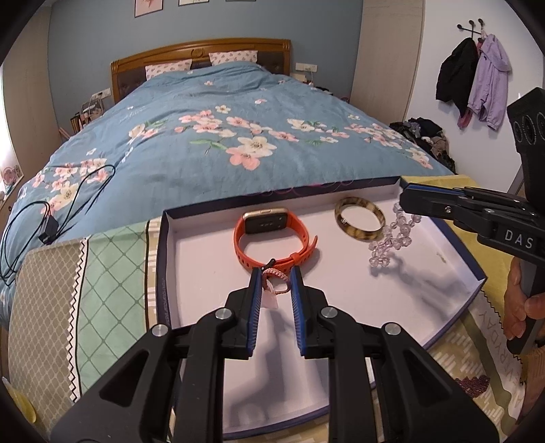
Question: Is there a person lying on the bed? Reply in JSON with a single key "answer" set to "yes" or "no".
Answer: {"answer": "no"}

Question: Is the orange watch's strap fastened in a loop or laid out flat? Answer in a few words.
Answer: Fastened in a loop

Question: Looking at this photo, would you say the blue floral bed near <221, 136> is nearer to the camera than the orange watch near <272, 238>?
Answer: no

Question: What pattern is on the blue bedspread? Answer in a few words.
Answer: Flowers

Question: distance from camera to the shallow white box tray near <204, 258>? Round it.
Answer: ~0.18 m

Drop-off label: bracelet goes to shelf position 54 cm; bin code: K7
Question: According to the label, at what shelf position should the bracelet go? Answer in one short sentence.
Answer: The bracelet should go at shelf position 54 cm.

